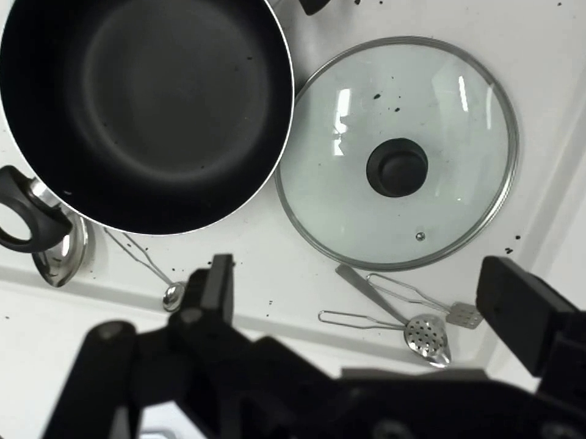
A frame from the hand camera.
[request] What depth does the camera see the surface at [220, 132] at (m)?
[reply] around 0.483 m
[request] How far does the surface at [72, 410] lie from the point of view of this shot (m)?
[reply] around 0.082 m
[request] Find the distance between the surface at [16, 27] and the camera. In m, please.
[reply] around 0.369 m
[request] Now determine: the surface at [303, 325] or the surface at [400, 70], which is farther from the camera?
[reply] the surface at [303, 325]
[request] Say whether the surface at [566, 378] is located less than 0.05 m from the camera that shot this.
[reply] no
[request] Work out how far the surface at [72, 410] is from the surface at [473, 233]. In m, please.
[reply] around 0.490 m
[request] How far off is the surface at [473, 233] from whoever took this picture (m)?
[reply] around 0.509 m
